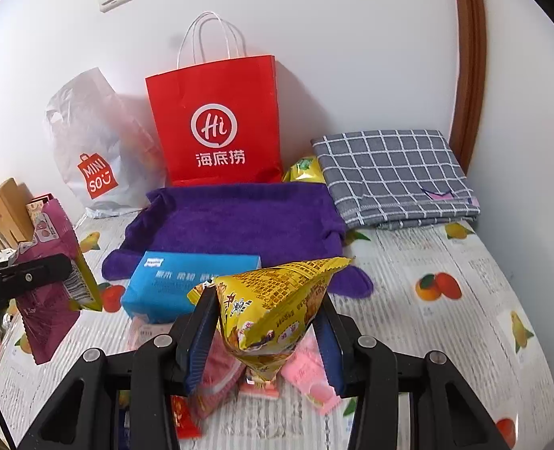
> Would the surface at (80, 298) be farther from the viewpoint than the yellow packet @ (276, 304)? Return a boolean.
true
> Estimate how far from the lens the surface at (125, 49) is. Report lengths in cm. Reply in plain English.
From where the picture was taken, the surface at (125, 49) is about 36.4 cm away.
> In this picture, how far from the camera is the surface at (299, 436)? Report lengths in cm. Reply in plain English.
The surface at (299, 436) is at a depth of 16.3 cm.
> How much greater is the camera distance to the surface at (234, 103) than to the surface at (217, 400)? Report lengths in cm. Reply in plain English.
Compared with the surface at (217, 400), the surface at (234, 103) is farther from the lens by 19.5 cm.
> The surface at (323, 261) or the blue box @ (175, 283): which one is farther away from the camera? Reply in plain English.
Of the surface at (323, 261) and the blue box @ (175, 283), the one farther from the camera is the blue box @ (175, 283).
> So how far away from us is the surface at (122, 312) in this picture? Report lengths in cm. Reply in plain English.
Relative to the camera, the surface at (122, 312) sits at a depth of 27.9 cm.
